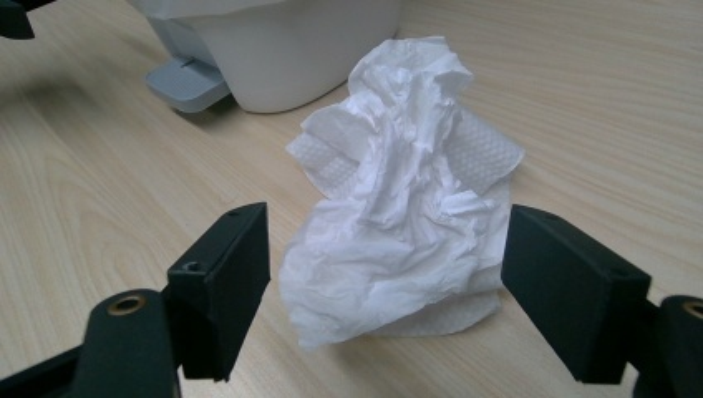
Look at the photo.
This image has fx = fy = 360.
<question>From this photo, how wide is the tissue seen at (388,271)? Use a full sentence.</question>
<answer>To grasp the tissue seen at (388,271), the gripper must open about 103 millimetres.</answer>
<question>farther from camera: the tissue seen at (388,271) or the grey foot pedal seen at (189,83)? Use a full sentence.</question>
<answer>Seen from the camera, of the tissue seen at (388,271) and the grey foot pedal seen at (189,83) the further one is the grey foot pedal.</answer>
